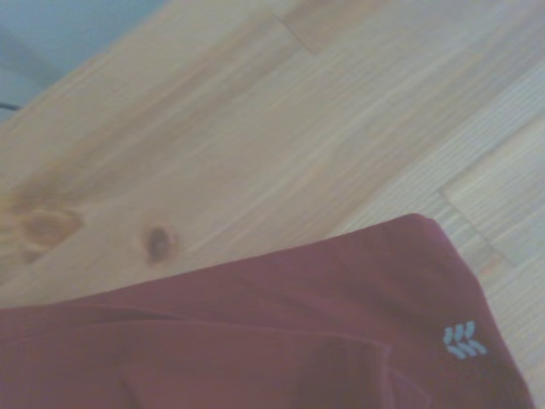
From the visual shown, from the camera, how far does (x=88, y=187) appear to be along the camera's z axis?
265mm

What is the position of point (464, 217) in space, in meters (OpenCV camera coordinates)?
(0.084, 0.005, 0.228)

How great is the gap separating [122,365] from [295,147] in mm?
127

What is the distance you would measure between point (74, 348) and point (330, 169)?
0.141 meters

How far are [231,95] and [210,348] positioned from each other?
0.419ft

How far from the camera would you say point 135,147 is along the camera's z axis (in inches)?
10.59

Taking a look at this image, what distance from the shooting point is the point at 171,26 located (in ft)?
0.962

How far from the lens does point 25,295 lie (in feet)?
0.818

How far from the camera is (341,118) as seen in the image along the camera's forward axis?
0.255 m

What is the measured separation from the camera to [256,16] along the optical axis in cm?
28.6

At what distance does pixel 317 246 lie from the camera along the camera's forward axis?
0.234 metres

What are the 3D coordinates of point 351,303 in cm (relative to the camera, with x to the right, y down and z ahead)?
(3.4, 4.1, 22.4)

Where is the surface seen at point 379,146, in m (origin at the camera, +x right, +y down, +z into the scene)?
(0.051, -0.028, 0.246)

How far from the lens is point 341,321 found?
221 mm

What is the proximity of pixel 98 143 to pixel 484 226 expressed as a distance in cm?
19.1

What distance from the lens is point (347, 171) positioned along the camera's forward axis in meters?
0.245

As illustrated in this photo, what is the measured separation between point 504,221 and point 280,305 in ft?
0.334
